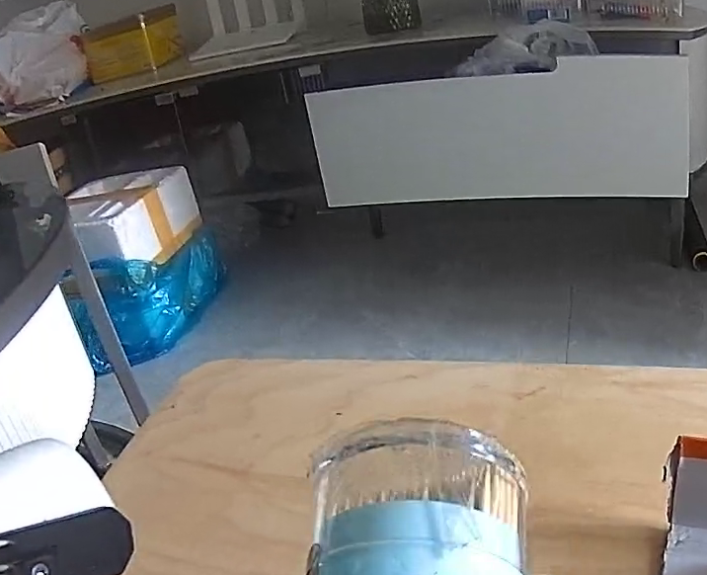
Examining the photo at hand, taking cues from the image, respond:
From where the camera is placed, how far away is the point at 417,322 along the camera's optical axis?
1252mm

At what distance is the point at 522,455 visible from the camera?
0.353 meters

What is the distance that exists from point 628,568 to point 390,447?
0.206 meters

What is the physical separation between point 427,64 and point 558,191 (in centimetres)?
31.1

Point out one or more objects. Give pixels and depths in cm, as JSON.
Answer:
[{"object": "counter", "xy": [2, 287], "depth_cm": 56.6}, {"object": "table", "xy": [604, 415], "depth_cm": 37.0}, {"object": "box", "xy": [693, 524], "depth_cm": 28.3}]

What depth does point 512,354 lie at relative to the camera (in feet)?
3.668

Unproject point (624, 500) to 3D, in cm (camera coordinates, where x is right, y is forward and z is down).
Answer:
(12.5, 31.3, 9.6)

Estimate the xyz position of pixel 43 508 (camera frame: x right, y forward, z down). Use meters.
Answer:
(-0.075, 0.159, 0.049)

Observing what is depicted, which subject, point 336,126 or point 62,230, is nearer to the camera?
point 62,230

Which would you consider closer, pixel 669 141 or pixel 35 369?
pixel 35 369

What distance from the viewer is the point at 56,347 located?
719mm

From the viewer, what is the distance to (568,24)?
113.3cm

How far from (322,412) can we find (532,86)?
816 mm

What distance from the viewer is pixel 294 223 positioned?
172.5 cm

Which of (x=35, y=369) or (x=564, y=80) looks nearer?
(x=35, y=369)

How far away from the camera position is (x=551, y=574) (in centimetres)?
28.5

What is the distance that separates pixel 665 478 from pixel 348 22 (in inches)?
53.94

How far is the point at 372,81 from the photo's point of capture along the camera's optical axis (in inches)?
49.70
